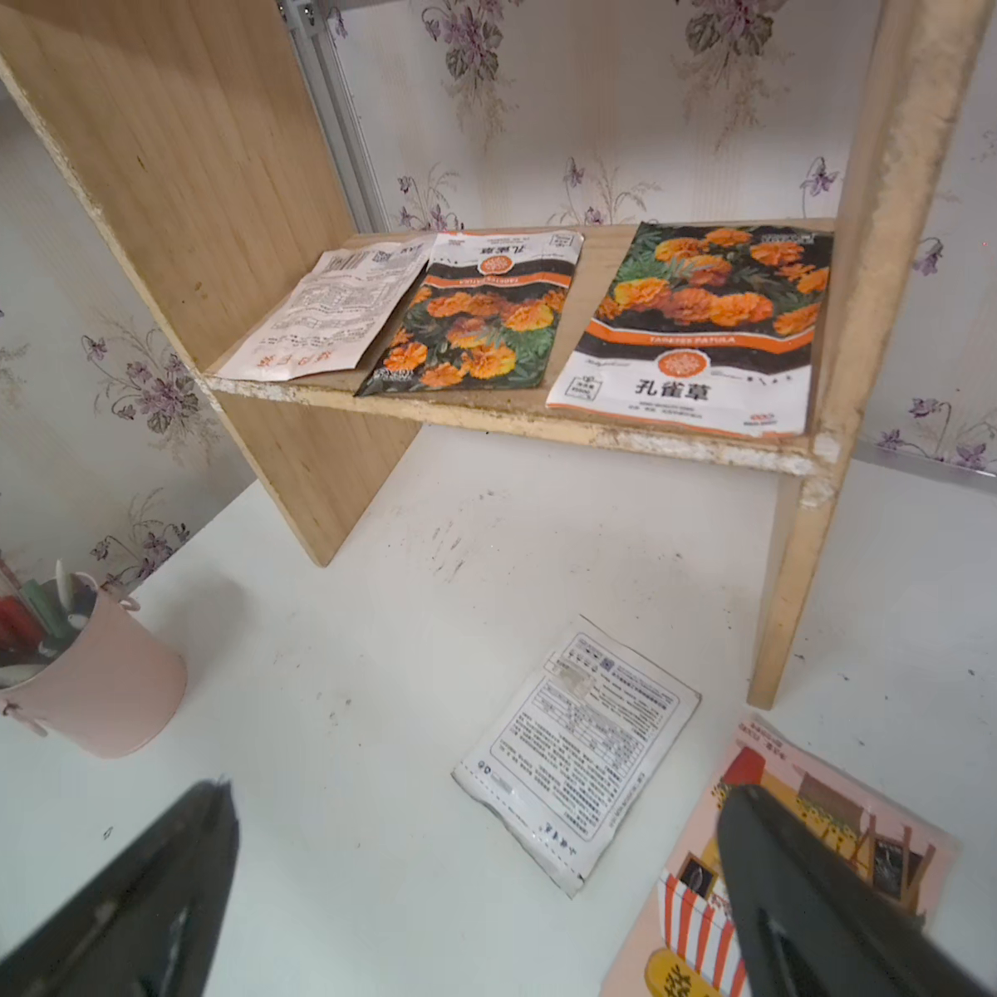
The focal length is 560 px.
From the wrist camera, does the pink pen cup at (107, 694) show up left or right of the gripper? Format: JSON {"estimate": "left"}
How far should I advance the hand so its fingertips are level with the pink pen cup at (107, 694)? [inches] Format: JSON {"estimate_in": 9.7}
